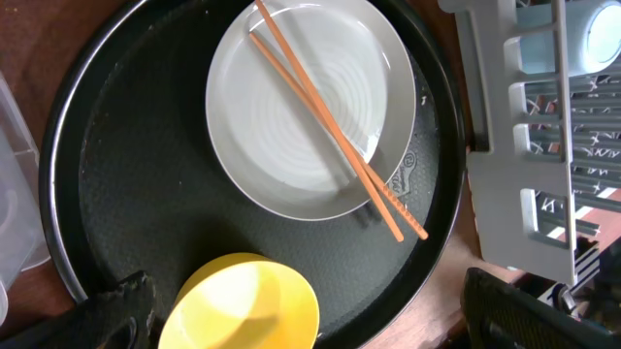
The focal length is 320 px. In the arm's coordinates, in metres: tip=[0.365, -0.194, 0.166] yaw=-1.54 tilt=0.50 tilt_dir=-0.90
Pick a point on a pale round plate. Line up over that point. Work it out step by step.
Pale round plate: pixel (283, 161)
Where the gripper would land: (222, 184)
Offset right in the image ≈ 0.051 m
Offset up in the image ≈ 0.017 m
Image right, in the arm's axes = (cos(yaw), sin(yaw)) = (cos(-1.54), sin(-1.54)) = (0.031, -1.000)
Image up, in the arm's axes = (-sin(yaw), cos(yaw)) = (1.000, 0.031)
Move = offset right × image right + offset up × image up = 0.051 × (0.031, -1.000) + 0.017 × (1.000, 0.031) = (0.019, -0.050) m
Goal = tip + move = (0.365, -0.194) + (0.019, -0.050) = (0.384, -0.244) m
Distance to move = √(0.019² + (-0.050)²) = 0.053 m
Lined up to begin with (within 0.02 m)? 0.053 ≥ 0.02, so no
